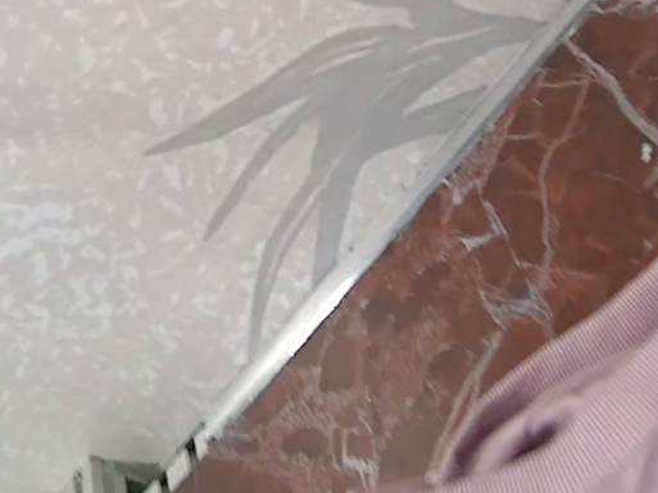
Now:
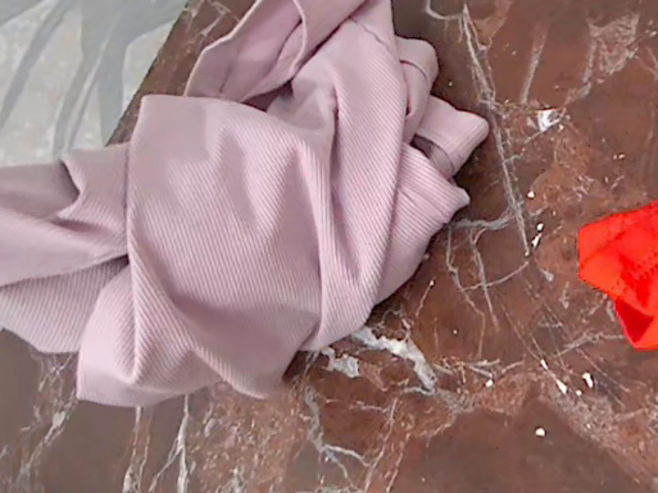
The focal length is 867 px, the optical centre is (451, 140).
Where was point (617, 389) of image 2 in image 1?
out of view
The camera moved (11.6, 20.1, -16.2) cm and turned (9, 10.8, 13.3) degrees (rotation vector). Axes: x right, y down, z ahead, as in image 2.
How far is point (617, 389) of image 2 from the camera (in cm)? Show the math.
In image 1: out of view, so can't triangulate
Depth ≈ 30.4 cm
